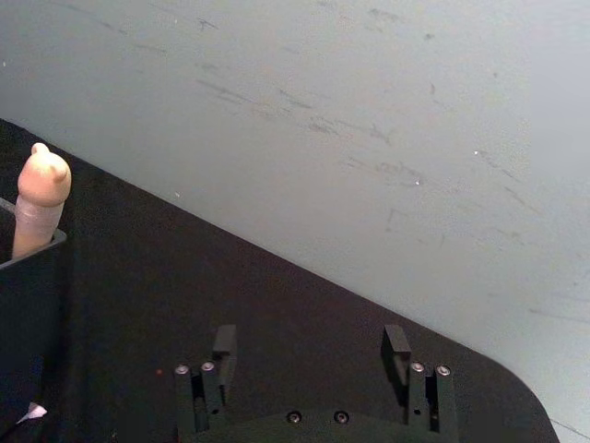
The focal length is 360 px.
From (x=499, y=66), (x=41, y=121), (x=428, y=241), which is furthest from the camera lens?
(x=41, y=121)

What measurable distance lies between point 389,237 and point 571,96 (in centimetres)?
21.1

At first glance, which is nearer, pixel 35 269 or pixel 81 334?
pixel 35 269

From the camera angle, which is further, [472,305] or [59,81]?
[59,81]

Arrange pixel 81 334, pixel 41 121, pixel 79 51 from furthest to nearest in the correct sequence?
pixel 41 121 → pixel 79 51 → pixel 81 334

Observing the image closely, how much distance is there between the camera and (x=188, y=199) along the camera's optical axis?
474 mm

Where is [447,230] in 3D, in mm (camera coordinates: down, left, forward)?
(9, -168, 394)

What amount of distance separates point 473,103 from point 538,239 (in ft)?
0.514

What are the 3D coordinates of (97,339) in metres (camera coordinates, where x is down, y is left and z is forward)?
(0.090, 0.150, 0.276)

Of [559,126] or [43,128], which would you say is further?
[43,128]

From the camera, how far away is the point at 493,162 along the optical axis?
0.358 m

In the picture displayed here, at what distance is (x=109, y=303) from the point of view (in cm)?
30.6

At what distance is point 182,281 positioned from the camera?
0.355m

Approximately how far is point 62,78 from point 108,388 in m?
0.406

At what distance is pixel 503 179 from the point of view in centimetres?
36.0

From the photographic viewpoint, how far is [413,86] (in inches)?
13.90

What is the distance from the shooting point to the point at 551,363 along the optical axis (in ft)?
1.361

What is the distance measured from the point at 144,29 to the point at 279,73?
0.169 meters

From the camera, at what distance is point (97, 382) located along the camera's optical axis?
25.1 centimetres

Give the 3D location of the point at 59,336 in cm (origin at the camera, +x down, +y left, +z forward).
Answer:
(8.5, 17.3, 26.7)

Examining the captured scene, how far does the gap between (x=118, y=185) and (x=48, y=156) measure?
0.343 meters

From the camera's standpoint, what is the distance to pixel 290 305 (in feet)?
1.251

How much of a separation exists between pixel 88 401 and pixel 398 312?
33.8 cm
